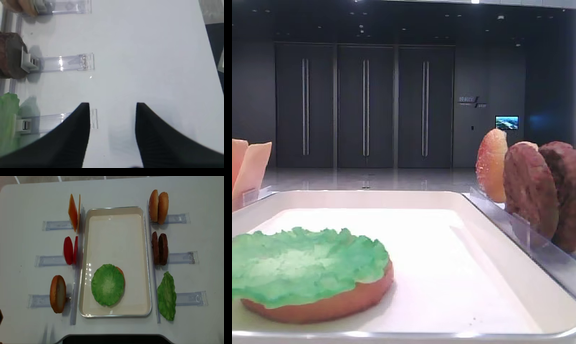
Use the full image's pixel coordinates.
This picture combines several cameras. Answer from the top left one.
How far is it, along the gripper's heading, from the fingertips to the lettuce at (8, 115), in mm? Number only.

134

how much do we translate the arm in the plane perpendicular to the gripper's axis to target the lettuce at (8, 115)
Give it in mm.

left by 169 and down by 90

